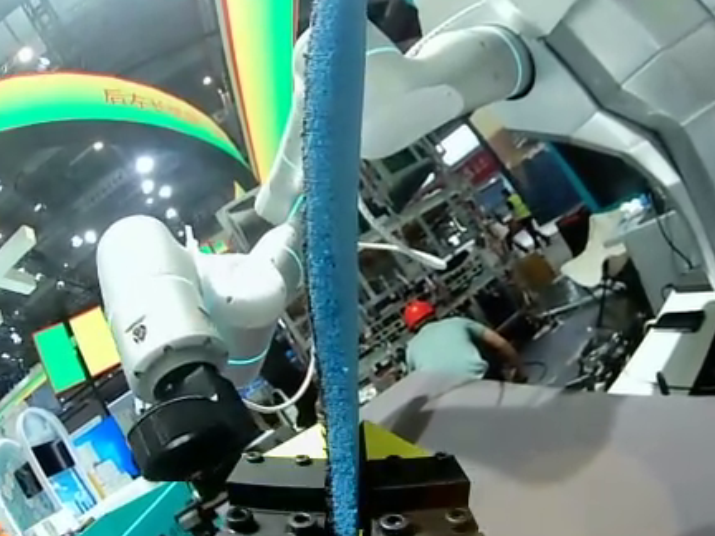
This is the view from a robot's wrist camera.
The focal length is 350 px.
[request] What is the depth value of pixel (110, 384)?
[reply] 554cm.
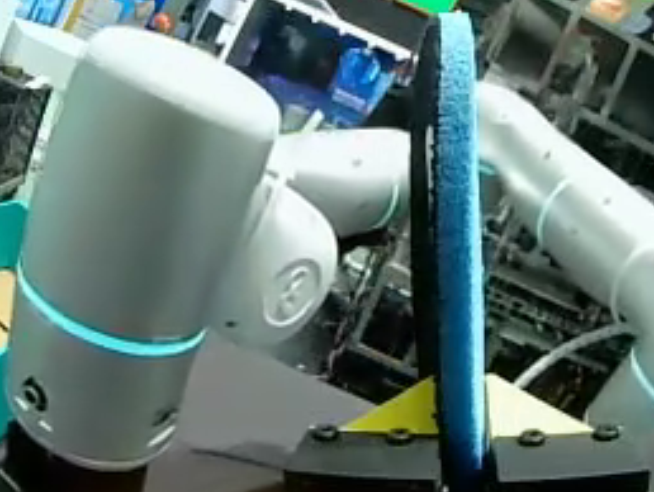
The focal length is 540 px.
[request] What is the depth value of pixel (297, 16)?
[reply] 647cm.
